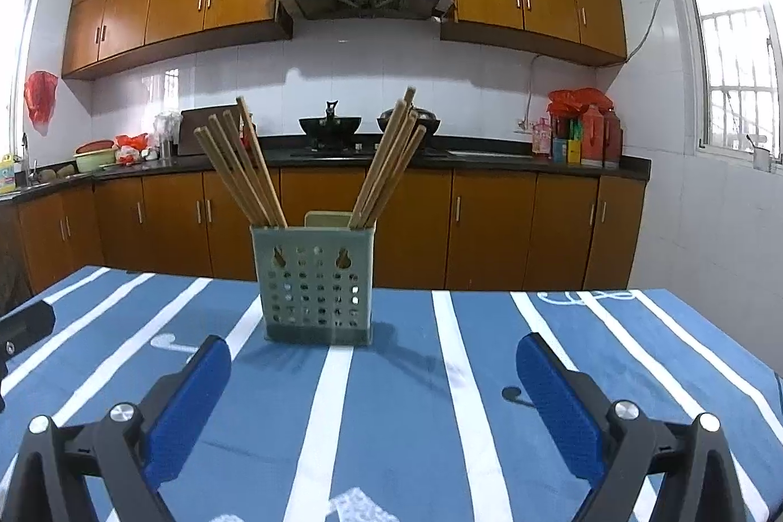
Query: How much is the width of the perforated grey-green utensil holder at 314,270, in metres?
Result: I'd put it at 0.127 metres.
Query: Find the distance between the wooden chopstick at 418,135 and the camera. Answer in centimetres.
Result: It's about 28.6 centimetres away.
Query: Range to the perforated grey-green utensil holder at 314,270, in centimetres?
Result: It's roughly 36.5 centimetres from the lens.
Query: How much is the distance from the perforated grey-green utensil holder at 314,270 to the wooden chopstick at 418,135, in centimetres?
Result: Just about 17.6 centimetres.
